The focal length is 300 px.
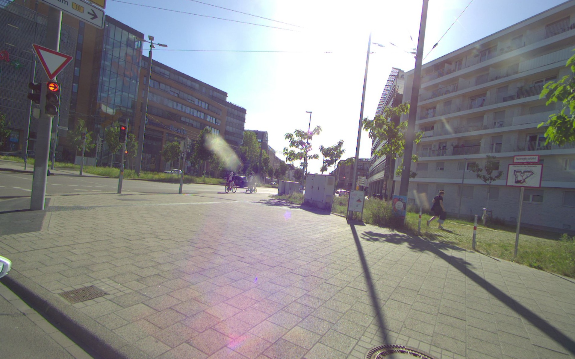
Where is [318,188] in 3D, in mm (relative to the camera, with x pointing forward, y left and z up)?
(17154, -1698, -57)

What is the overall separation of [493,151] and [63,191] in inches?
1552

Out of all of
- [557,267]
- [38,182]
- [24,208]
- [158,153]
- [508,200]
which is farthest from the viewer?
[158,153]

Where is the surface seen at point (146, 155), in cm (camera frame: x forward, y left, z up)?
(7324, 3519, 766)

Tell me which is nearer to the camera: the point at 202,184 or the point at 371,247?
the point at 371,247

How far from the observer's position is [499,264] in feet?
22.2

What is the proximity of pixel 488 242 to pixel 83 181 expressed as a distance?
21.6 meters

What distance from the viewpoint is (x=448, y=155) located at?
131ft

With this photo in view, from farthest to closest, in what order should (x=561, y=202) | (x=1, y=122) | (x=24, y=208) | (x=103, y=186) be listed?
1. (x=1, y=122)
2. (x=561, y=202)
3. (x=103, y=186)
4. (x=24, y=208)

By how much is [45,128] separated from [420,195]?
6318 centimetres

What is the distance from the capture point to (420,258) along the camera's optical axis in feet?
21.1

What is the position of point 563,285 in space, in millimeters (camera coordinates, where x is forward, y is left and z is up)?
(5593, -5192, -1781)

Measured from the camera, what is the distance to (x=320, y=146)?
3343 centimetres

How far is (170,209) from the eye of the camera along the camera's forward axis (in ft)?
33.6

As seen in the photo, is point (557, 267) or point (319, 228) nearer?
point (557, 267)

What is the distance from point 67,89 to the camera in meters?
58.0

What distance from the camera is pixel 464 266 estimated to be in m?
6.24

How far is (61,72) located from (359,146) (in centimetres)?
1044

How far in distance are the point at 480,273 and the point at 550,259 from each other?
368 centimetres

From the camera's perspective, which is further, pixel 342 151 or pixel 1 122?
pixel 1 122

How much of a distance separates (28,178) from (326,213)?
1597cm

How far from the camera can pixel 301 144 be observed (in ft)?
74.3

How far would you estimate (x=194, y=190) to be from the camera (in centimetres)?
2445
